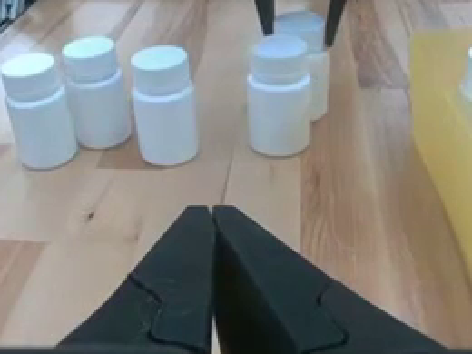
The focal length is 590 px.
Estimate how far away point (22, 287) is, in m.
0.306
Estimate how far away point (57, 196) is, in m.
0.371
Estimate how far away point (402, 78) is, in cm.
45.6
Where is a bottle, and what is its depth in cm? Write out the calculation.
Position in the image: (46, 147)
Endpoints: (27, 55), (51, 167)
Apparent span = √((51 - 27)² + (167 - 55)²) = 115 px
Actual span ≈ 7.6 cm
Distance = focal length × actual span / apparent span = 590 × 7.6 / 115 = 39.0 cm
